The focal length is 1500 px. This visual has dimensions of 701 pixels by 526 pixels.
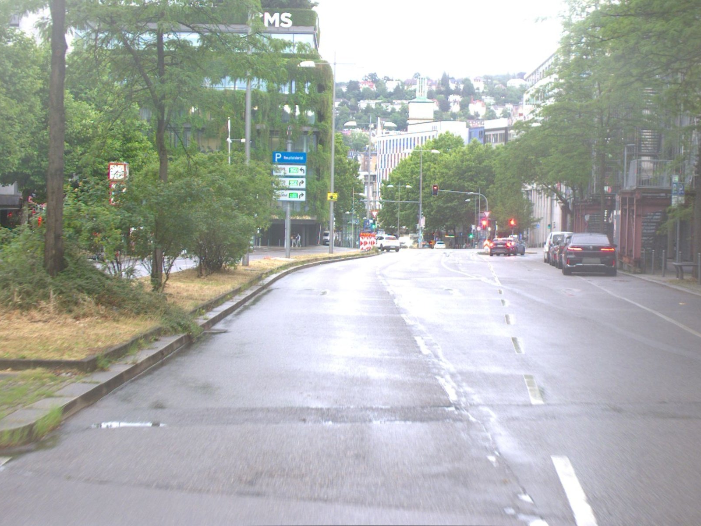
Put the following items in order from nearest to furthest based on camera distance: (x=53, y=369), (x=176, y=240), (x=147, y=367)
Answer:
(x=53, y=369)
(x=147, y=367)
(x=176, y=240)

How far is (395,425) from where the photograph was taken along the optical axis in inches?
492

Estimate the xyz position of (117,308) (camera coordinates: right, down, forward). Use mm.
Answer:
(-3331, 651, 21471)

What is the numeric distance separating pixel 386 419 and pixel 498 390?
2.66 m

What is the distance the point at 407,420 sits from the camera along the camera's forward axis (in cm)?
1303

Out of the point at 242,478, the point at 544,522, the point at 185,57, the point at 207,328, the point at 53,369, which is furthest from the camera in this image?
the point at 185,57

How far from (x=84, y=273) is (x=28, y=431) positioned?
437 inches

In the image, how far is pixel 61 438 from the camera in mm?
11621

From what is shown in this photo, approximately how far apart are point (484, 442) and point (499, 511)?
2.92 m

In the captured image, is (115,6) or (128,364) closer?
(128,364)

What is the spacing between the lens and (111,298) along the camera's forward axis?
21.7 meters

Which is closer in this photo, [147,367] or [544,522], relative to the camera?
[544,522]

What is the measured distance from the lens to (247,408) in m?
13.9

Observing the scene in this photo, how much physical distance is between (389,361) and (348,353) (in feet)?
3.28

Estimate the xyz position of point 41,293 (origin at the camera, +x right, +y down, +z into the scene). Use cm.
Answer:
(-437, 43, 2130)

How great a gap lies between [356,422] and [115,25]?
1986cm

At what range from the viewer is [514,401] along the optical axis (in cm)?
1427

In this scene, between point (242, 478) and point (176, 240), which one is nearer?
point (242, 478)

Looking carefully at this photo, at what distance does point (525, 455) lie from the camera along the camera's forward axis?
424 inches

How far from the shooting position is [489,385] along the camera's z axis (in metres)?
16.0

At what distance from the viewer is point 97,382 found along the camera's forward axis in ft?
48.8

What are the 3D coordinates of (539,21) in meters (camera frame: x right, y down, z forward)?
(4.13, -5.22, 32.68)

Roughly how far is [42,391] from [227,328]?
1177 cm
